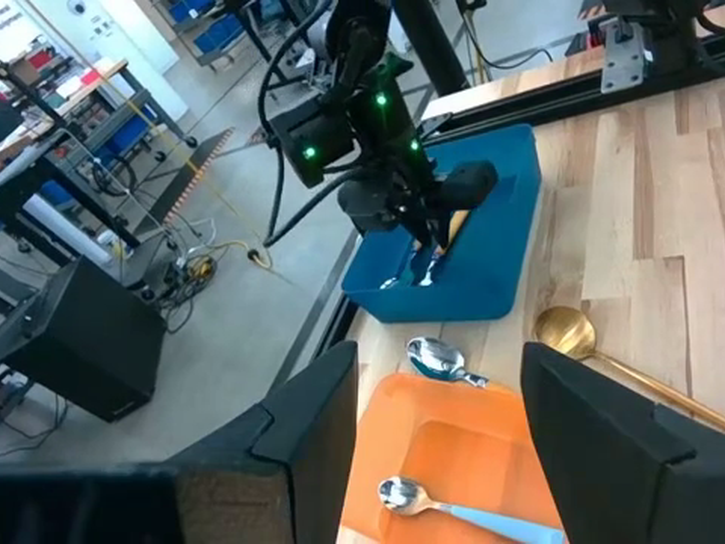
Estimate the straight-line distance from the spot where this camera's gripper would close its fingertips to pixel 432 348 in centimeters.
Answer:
37.3

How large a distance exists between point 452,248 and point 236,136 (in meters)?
4.381

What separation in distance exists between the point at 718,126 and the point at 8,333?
2.720 metres

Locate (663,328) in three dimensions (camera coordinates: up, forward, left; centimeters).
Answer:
(-4.7, 38.6, -25.0)

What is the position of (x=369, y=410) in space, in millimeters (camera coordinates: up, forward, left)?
(-117, 415, -6)

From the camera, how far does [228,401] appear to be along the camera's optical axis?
2.082 metres

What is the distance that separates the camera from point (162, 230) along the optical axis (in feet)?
11.881

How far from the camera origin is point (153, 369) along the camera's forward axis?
2531 mm

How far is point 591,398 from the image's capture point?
0.075 m

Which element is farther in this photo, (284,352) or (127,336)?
(127,336)

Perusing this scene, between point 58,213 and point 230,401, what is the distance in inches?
90.03

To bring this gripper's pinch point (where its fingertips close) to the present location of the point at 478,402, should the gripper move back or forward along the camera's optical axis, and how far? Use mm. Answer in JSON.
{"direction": "forward", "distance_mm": 281}

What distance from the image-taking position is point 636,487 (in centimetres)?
6.2

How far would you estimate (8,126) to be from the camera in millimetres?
2942

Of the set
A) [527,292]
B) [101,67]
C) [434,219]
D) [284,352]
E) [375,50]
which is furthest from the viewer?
[101,67]

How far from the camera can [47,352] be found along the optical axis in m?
2.140

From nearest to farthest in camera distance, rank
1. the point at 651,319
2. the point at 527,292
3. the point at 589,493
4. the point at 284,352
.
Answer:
the point at 589,493
the point at 651,319
the point at 527,292
the point at 284,352

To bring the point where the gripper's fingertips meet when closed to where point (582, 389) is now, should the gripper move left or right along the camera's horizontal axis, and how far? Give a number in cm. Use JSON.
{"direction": "right", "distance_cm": 1.8}

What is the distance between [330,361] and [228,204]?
3647 mm

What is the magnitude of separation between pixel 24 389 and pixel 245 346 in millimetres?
1448

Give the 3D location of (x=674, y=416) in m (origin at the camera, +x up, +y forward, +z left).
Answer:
(-0.021, 0.068, -0.046)

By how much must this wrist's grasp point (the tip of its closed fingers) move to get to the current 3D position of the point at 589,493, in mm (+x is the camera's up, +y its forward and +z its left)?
(-15, -34, -18)

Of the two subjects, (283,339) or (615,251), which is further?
(283,339)

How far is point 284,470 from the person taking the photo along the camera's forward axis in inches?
2.25

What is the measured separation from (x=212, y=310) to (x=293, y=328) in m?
0.717

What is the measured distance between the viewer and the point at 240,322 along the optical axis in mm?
2456
